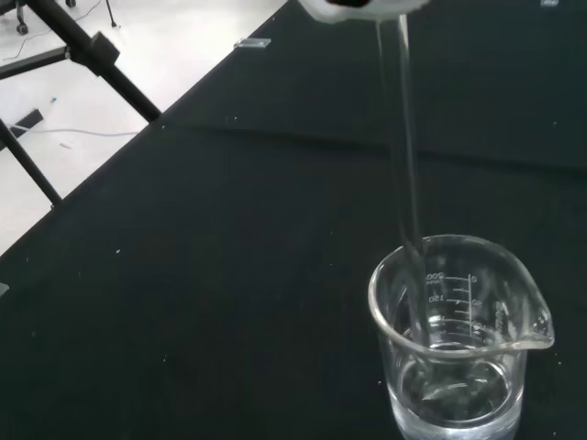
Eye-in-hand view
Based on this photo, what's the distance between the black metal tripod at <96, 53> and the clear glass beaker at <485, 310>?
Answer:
~481 millimeters
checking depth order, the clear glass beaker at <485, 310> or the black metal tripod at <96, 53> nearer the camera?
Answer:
the clear glass beaker
